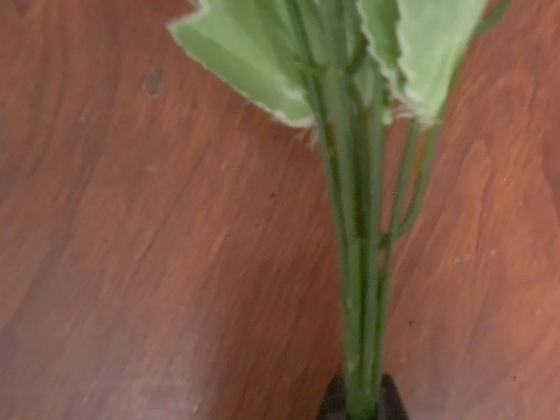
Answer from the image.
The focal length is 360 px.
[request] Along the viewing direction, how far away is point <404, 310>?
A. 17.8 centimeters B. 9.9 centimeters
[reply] B.
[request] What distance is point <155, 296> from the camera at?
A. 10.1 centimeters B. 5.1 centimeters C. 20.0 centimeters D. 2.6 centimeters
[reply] A.
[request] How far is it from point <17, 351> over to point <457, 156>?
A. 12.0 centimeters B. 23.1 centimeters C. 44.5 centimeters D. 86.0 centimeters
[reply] A.
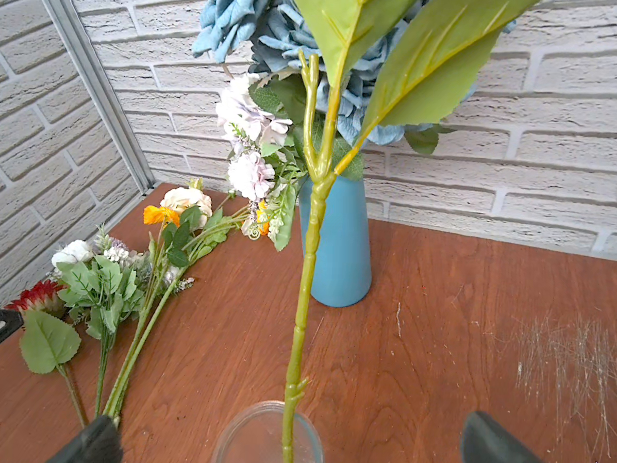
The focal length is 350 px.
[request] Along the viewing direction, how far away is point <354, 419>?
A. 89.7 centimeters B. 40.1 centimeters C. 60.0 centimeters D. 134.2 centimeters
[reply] B.
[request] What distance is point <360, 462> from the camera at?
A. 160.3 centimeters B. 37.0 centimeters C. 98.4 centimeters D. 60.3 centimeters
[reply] B.
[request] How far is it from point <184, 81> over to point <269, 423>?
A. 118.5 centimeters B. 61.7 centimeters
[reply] B.
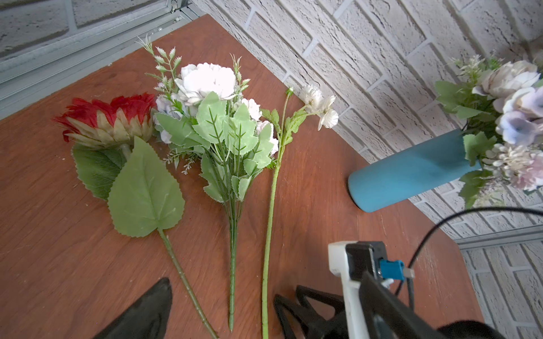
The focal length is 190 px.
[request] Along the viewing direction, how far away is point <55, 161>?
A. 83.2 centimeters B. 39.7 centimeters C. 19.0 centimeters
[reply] C.
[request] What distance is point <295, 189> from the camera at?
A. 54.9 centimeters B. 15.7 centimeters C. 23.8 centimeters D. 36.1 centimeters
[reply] D.
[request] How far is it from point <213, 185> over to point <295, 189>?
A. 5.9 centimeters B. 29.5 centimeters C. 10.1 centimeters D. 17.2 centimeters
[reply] D.
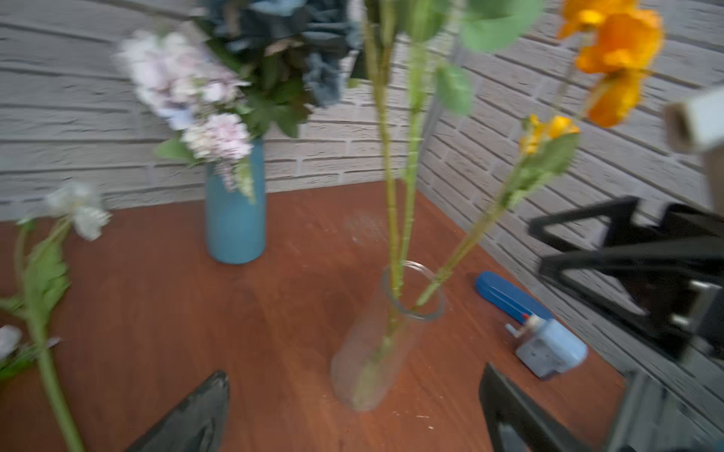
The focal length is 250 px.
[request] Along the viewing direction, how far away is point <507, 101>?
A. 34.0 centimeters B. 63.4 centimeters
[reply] B.
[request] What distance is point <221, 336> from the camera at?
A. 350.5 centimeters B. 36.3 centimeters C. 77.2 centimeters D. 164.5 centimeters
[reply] B.
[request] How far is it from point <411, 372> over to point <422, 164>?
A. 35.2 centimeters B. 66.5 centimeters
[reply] B.
